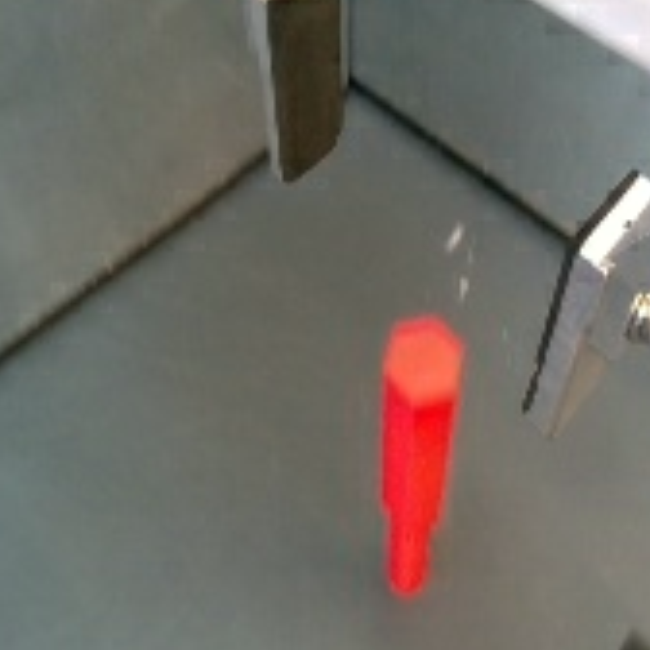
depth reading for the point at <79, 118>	32.8 centimeters.
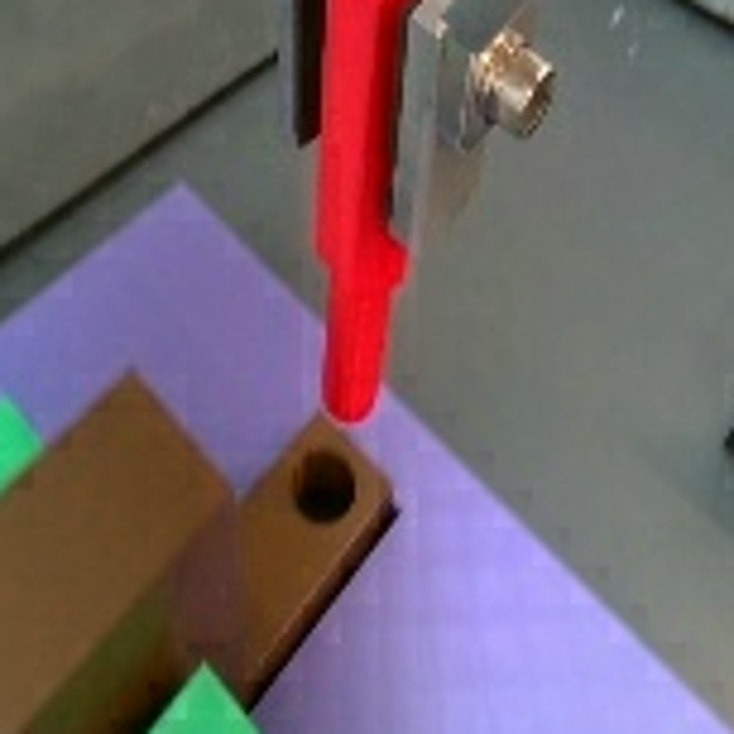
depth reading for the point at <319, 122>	15.0 centimeters.
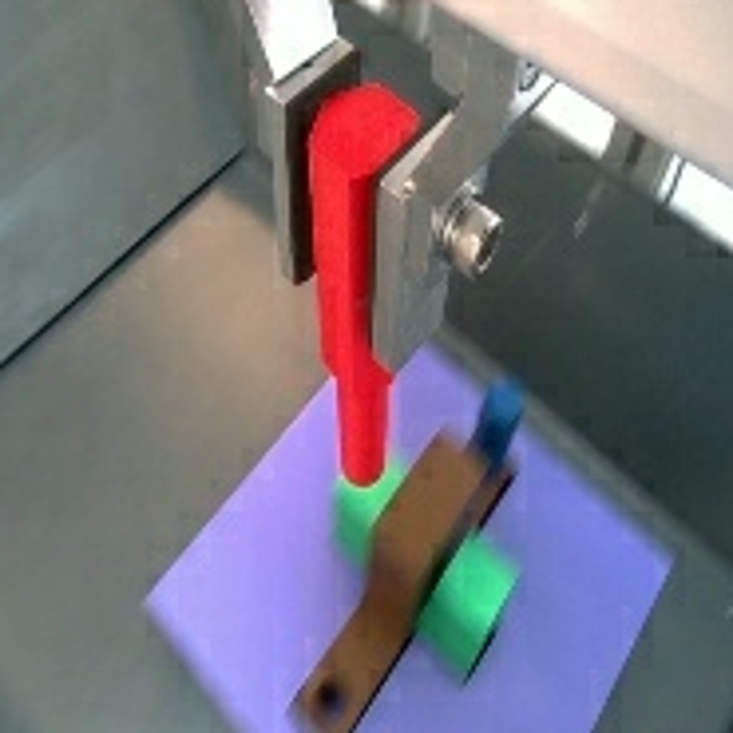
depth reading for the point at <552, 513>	40.1 centimeters.
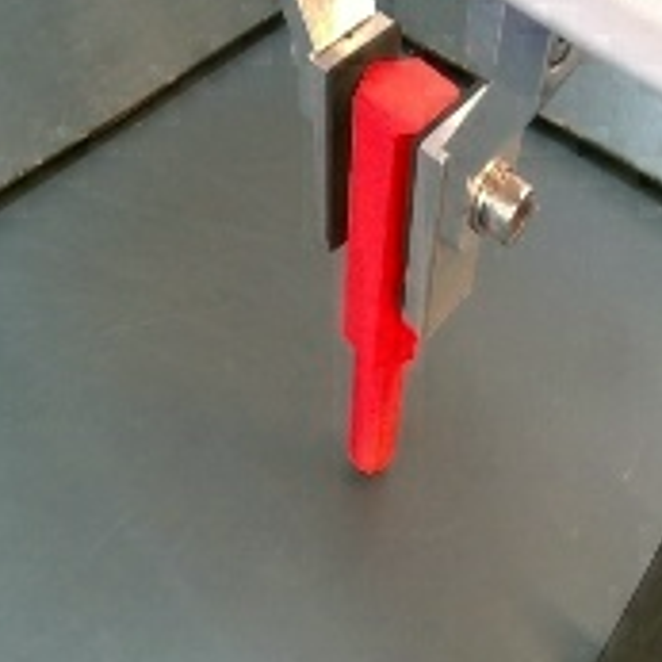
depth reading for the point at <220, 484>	20.0 centimeters.
